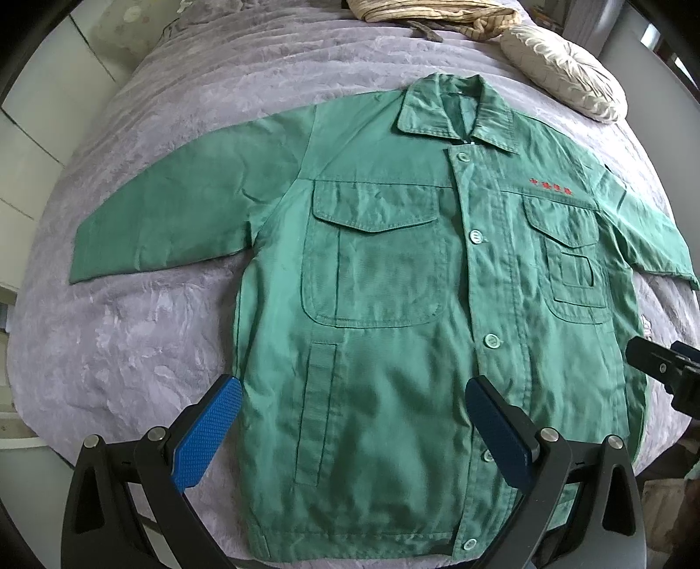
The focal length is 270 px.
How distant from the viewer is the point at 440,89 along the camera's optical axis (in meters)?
0.29

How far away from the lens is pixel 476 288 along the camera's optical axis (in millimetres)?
230

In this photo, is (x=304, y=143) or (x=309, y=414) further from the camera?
(x=304, y=143)

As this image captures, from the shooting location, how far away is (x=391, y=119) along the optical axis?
0.29m

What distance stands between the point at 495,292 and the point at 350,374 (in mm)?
152

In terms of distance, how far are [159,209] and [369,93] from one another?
0.33m

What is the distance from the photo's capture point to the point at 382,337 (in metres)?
0.22

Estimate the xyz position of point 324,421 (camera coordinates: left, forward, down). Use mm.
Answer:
(22, 204, 102)

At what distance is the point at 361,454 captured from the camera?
0.19m

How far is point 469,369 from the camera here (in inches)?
8.06

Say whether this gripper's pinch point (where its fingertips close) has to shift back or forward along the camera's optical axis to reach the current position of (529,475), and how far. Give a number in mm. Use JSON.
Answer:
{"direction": "back", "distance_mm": 78}

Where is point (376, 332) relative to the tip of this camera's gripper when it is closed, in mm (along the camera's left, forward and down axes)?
(-22, 94, -4)

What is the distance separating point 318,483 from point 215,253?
0.782ft

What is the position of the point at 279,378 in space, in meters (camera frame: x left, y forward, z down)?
(0.060, 0.215, 0.069)

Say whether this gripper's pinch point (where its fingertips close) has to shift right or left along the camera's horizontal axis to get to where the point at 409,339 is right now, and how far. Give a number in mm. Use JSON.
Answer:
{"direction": "right", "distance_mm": 49}

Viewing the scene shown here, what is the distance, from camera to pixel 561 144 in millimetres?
273

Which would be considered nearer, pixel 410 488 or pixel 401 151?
pixel 410 488

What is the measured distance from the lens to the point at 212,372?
223mm

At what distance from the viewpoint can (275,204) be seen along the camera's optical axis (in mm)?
260

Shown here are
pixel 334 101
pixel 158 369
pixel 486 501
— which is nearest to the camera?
pixel 486 501

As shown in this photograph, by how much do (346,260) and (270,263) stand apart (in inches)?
2.71

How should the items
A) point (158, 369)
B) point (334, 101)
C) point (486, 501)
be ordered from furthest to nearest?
1. point (334, 101)
2. point (158, 369)
3. point (486, 501)

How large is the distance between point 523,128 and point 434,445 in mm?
423

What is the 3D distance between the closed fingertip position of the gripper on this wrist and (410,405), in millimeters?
100

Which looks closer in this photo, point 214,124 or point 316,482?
point 316,482

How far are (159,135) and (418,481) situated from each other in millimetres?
588

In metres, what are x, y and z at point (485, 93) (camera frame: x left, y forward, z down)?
(-0.194, 0.273, -0.292)
